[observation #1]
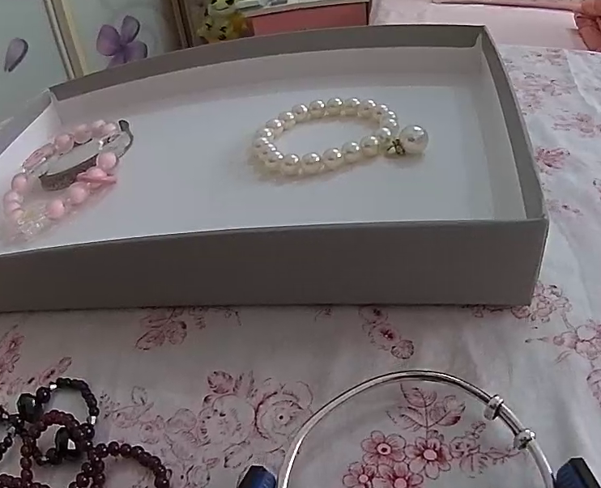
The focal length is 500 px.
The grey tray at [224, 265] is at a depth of 155 mm.
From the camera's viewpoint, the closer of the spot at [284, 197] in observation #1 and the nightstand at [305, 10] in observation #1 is the spot at [284, 197] in observation #1.
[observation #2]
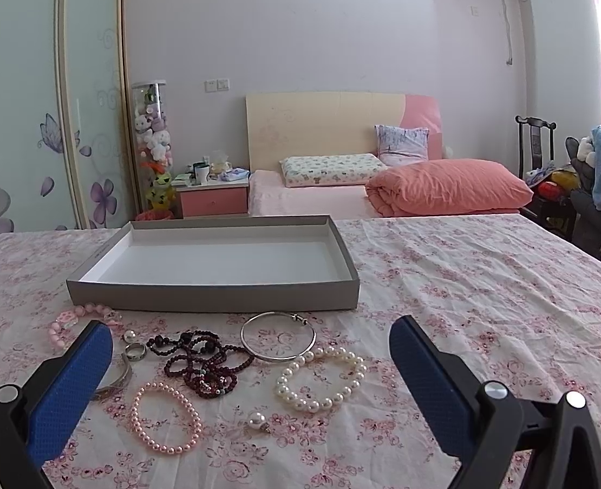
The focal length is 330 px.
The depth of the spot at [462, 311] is 332 mm.
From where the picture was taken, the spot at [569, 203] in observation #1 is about 185 mm away.
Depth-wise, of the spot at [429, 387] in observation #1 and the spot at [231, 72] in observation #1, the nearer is the spot at [429, 387] in observation #1.
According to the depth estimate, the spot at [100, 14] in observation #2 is 1473 mm from the camera.
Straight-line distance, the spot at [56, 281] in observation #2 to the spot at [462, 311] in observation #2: 517 mm.
